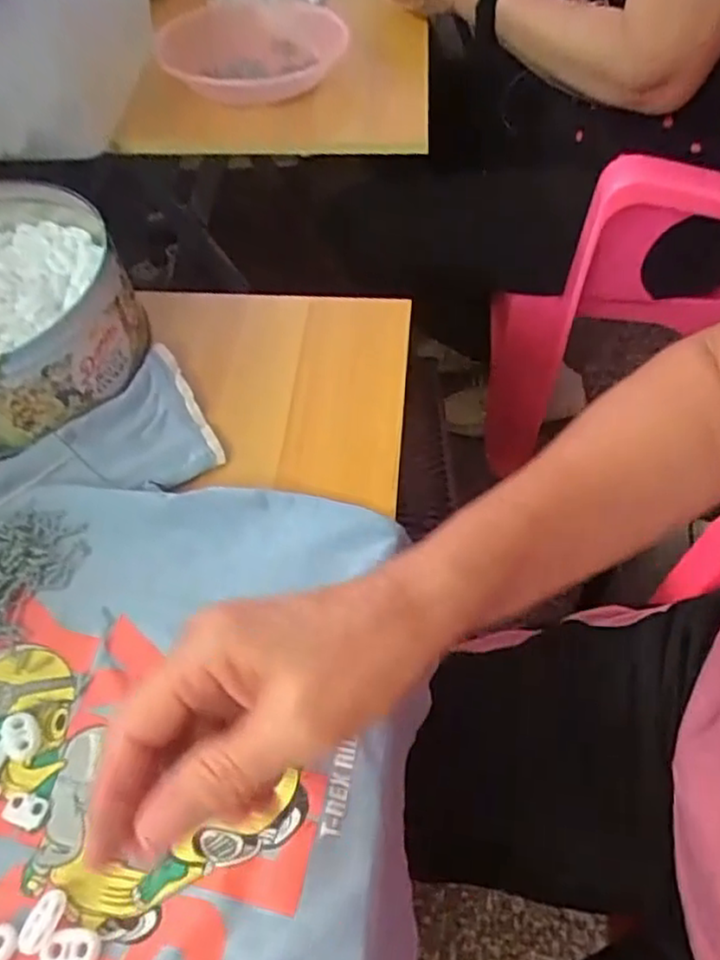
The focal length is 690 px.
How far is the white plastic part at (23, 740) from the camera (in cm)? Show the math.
Opposite edges: (21, 712), (21, 762)
True size: about 2.3 cm
Size in pixels = 762 - 712 = 50 px
Distance = focal length * true size / size in pixels = 690 * 2.3 / 50 = 31.7 cm
